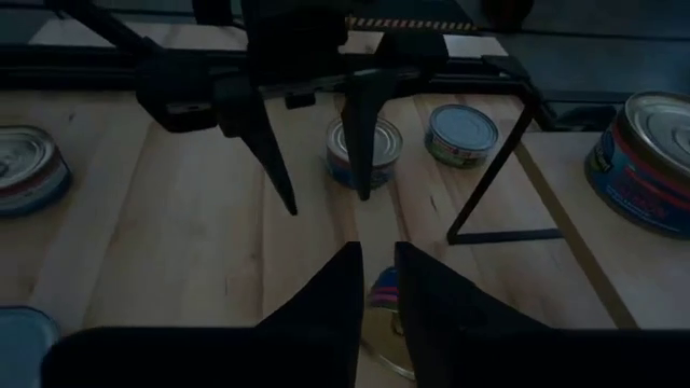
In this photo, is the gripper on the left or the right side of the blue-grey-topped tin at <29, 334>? right
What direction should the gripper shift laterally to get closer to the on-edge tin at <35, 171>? left
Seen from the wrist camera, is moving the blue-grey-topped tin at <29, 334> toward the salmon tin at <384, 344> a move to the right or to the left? right
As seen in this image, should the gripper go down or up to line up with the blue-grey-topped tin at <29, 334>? down
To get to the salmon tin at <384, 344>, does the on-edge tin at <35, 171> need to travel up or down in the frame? down
